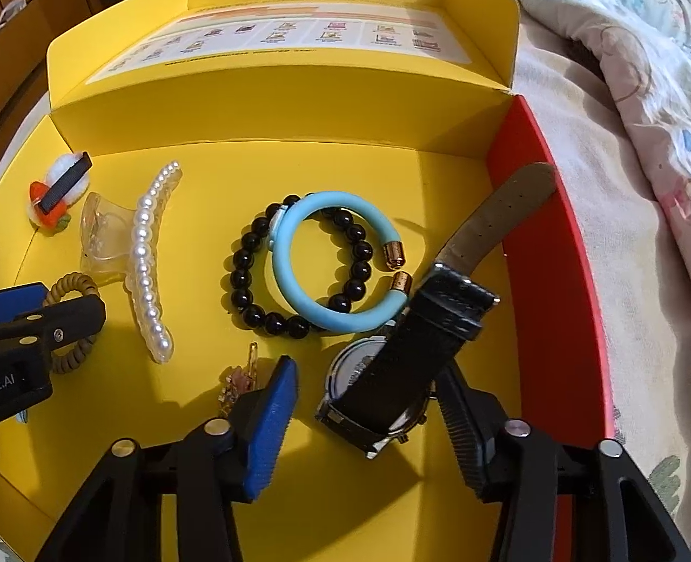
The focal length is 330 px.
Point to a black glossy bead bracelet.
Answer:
(246,279)

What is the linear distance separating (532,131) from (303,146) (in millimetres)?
128

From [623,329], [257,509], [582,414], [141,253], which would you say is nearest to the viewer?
[582,414]

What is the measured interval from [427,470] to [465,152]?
174 millimetres

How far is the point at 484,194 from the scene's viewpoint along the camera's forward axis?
17.4 centimetres

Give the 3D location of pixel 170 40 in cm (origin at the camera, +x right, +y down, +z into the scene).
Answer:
(-14.9, -19.8, 19.7)

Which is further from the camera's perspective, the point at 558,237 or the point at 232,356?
the point at 232,356

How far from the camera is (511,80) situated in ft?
0.46

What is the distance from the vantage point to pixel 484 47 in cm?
17.1

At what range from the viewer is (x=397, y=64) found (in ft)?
0.49

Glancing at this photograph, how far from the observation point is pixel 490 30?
158 mm

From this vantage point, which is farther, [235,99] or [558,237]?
[235,99]

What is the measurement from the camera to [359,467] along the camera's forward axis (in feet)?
0.37

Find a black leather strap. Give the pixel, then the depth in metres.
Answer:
(370, 394), 0.097 metres

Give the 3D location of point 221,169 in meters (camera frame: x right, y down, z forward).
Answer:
(-0.074, -0.066, 0.181)

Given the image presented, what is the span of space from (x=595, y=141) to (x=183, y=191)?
12.06 inches

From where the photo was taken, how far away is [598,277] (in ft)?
0.51

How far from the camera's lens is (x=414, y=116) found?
16.9 cm

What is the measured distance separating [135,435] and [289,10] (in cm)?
33.5
